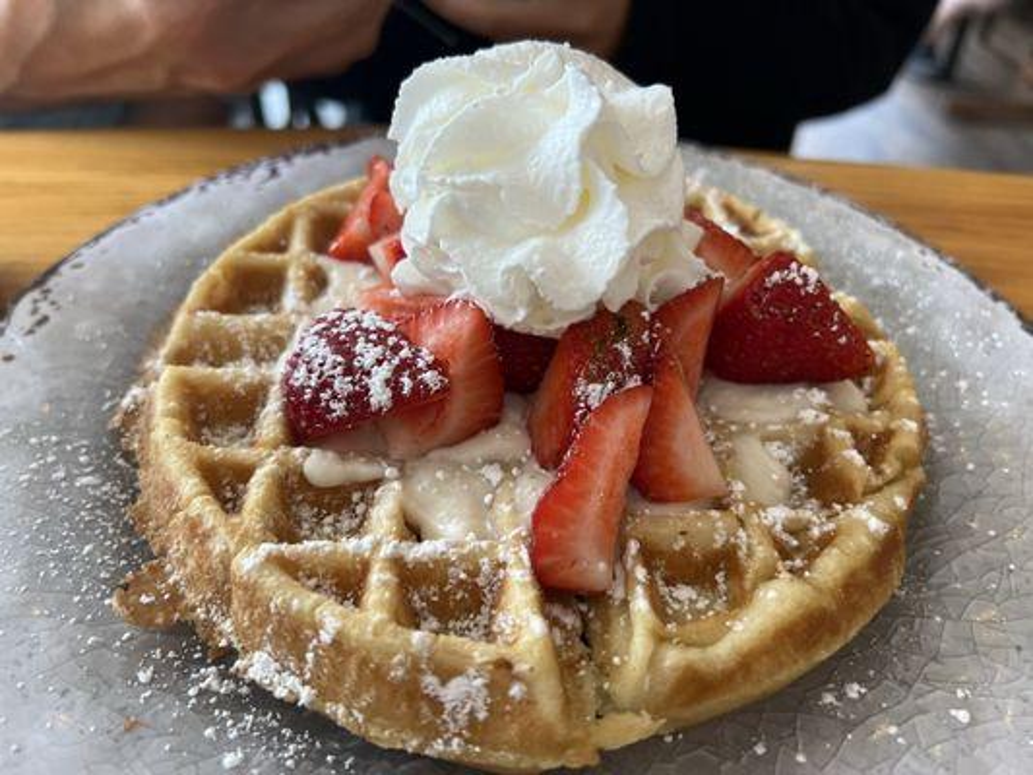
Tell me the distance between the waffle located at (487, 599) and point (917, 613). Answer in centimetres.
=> Just about 10.0 cm.
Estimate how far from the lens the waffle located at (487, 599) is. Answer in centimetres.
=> About 33.5 cm from the camera.
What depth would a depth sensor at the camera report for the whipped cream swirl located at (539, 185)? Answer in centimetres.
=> The depth is 35.7 cm.
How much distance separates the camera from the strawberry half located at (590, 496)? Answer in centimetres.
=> It's about 33.0 cm away.
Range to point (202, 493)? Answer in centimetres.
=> Its depth is about 35.1 cm.
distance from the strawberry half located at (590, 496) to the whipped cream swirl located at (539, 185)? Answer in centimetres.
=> Somewhere around 7.4 cm.
